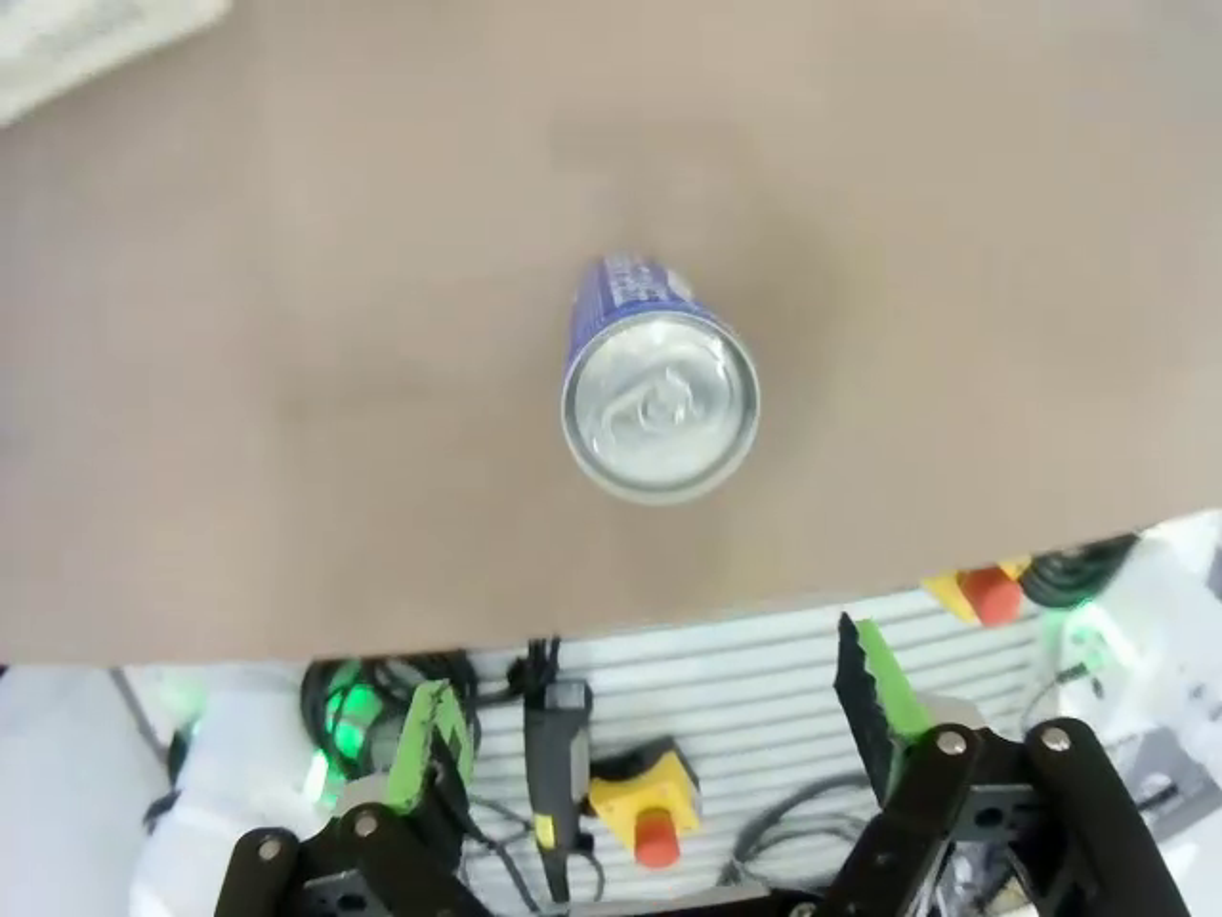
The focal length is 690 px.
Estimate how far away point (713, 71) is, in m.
0.257
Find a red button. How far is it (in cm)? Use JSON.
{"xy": [655, 830], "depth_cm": 52.3}
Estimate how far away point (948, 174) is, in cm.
27.6
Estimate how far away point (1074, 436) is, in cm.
33.1
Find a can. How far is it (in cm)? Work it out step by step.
Position in the image: (659, 392)
Edge pixels: (566, 369), (759, 395)
Span in pixels = √((759 − 566)² + (395 − 369)²) = 195 px
True span ≈ 5.1 cm
Distance from the camera = focal length × true span / span in pixels = 690 × 5.1 / 195 = 18.0 cm
